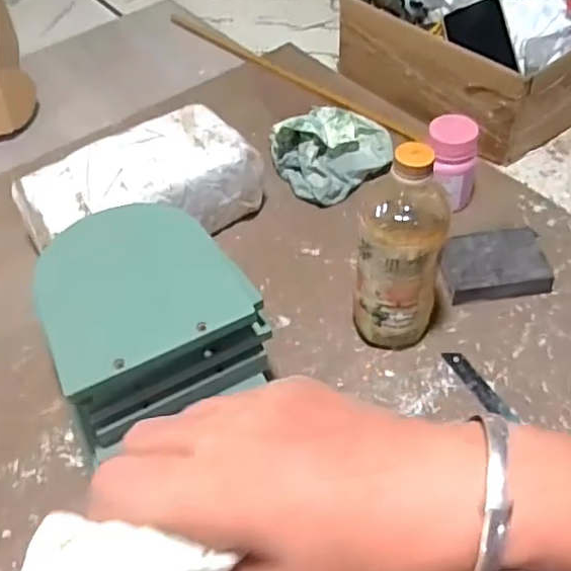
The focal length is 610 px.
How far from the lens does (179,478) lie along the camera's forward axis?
197 millimetres

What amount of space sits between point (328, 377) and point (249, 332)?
4.74 inches

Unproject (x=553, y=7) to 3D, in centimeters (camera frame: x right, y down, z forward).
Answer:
(34.9, -36.2, 80.1)

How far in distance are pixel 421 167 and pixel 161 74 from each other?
626 millimetres

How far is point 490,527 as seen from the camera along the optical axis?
0.187m

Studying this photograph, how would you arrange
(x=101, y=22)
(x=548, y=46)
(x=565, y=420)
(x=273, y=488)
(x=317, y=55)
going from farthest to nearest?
(x=101, y=22) > (x=317, y=55) > (x=548, y=46) > (x=565, y=420) > (x=273, y=488)

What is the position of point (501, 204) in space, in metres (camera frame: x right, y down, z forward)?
(0.251, -0.095, 0.715)

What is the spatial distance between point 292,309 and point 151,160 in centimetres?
21.0

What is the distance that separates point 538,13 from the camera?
31.70 inches

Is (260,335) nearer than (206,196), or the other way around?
(260,335)

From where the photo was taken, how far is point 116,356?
1.442ft

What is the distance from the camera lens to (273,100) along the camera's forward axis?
85.3 cm

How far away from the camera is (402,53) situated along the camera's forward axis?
0.805 metres

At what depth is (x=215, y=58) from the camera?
37.88 inches

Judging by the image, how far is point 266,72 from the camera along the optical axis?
0.910m

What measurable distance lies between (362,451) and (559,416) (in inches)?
15.59

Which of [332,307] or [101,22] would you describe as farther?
[101,22]

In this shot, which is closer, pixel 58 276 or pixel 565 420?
pixel 58 276

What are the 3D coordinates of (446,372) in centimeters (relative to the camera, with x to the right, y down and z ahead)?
(14.9, 8.0, 56.9)

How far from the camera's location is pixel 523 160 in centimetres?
78.8

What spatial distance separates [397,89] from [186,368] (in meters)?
0.544

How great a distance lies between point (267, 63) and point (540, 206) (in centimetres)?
46.8

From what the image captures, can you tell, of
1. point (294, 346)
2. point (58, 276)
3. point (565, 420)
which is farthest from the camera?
point (294, 346)
